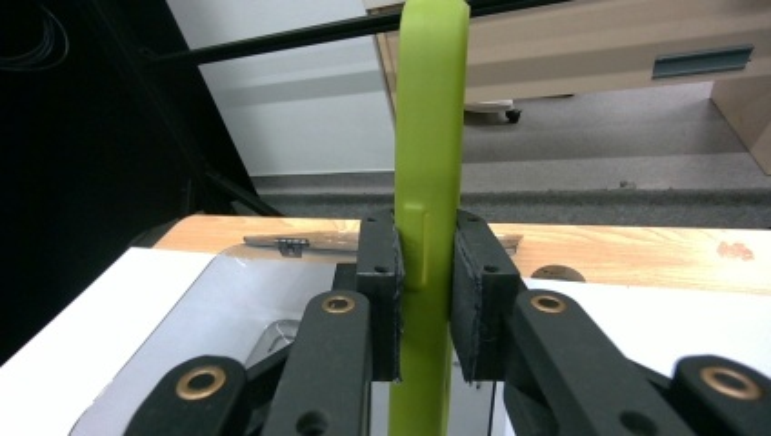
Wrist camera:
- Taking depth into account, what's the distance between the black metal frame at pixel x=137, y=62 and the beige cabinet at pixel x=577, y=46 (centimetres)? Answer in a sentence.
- Measured in 3D, the distance from the black metal frame at pixel x=137, y=62 to the beige cabinet at pixel x=577, y=46 is 137.4cm.
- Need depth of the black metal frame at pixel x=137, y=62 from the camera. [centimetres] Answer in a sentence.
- The black metal frame at pixel x=137, y=62 is at a depth of 126.5cm.
